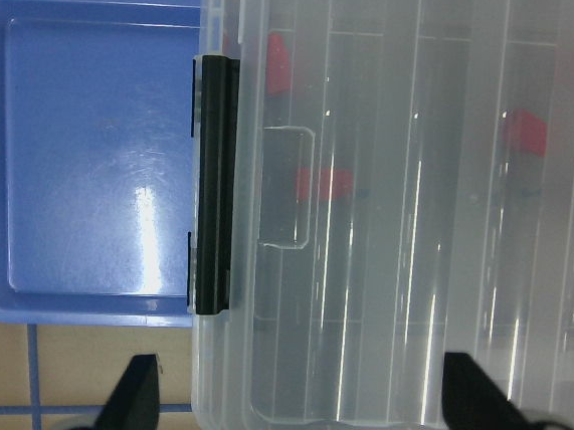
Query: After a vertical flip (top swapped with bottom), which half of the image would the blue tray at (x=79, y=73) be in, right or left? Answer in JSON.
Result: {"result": "left"}
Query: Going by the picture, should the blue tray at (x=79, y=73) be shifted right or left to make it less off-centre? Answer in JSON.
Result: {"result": "right"}
